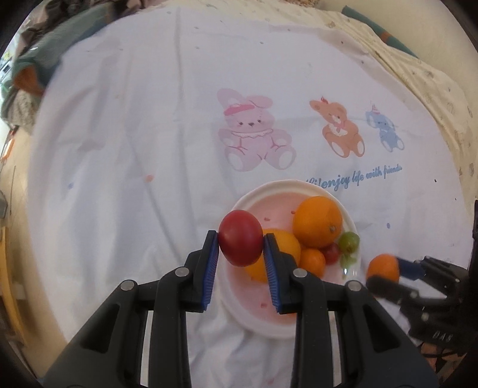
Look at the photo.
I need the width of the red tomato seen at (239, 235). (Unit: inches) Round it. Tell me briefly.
The real-world width of the red tomato seen at (239, 235) is close to 1 in.
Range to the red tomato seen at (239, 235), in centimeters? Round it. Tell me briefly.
In camera coordinates, the red tomato seen at (239, 235) has a depth of 11 cm.
